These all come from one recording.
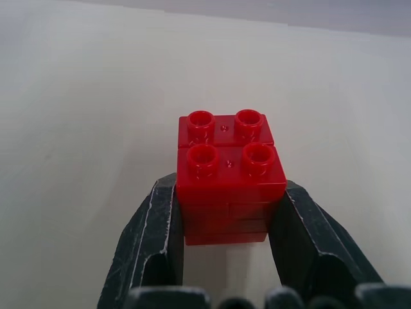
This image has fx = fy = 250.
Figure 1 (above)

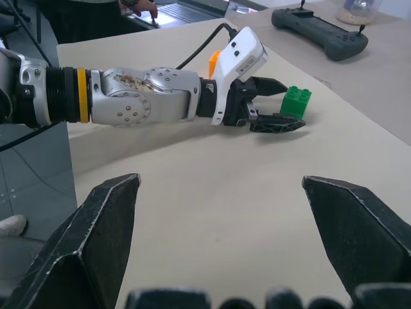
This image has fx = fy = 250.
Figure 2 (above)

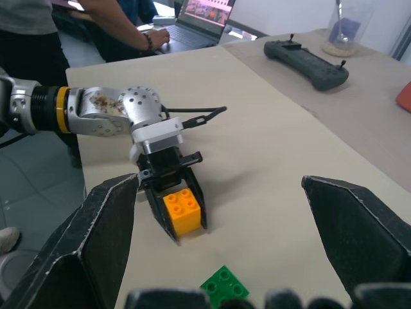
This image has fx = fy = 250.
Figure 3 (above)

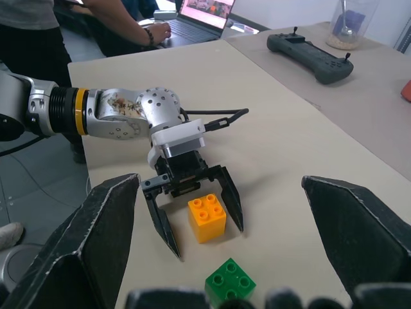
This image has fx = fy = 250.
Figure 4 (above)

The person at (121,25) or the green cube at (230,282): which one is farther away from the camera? The person.
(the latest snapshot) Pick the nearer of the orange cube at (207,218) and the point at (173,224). The orange cube at (207,218).
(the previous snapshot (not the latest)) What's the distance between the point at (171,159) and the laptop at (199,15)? 100.0 cm.
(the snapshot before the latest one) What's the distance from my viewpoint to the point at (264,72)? 58.0 cm.
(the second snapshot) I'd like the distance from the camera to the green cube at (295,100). 32.6 cm.
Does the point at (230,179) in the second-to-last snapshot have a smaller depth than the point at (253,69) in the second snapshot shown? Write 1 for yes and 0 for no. 0
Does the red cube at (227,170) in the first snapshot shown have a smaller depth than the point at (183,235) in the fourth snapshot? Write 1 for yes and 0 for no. 1
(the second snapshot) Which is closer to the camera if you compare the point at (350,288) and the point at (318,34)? The point at (350,288).
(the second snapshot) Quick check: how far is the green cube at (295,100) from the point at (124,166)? 22.7 cm.
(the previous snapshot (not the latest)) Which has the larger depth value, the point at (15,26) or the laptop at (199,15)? The laptop at (199,15).
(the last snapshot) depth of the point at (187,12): 110.2 cm.
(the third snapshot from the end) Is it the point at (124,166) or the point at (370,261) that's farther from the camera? The point at (124,166).
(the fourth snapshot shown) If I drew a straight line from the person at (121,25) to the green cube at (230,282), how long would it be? 89.6 cm.
